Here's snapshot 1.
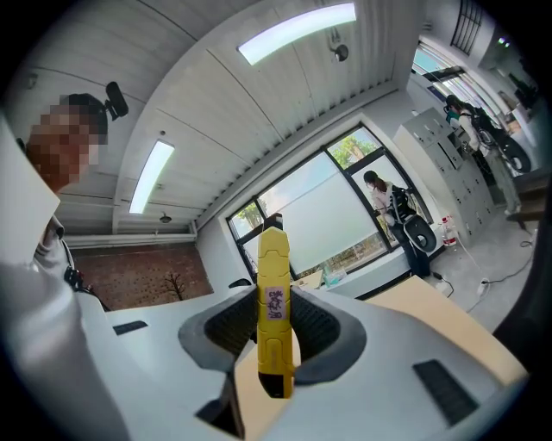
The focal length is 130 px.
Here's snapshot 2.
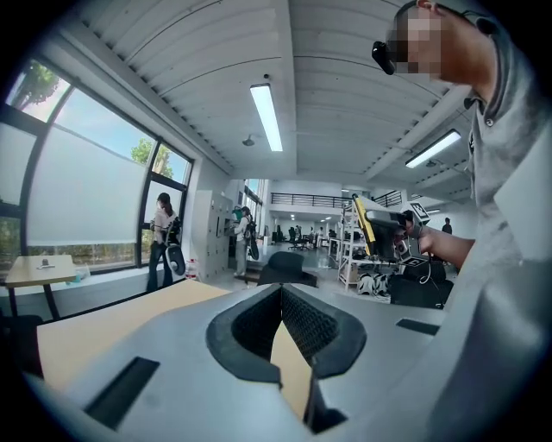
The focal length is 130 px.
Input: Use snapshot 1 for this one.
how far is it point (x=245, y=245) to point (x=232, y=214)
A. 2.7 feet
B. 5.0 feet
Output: A
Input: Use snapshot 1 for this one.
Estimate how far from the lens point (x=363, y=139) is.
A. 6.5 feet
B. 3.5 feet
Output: A
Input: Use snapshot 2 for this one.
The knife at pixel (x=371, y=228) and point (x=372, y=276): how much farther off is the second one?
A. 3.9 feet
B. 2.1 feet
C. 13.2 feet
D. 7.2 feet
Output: D
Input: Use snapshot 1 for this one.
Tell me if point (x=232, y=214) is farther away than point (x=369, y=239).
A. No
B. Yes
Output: B
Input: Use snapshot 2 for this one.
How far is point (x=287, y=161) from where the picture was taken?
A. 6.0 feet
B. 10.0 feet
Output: B
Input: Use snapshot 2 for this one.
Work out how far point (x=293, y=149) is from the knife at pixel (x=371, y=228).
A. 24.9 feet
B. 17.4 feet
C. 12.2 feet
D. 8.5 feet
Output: D
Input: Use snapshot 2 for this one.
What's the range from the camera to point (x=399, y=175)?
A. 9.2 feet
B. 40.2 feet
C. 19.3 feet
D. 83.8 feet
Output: A
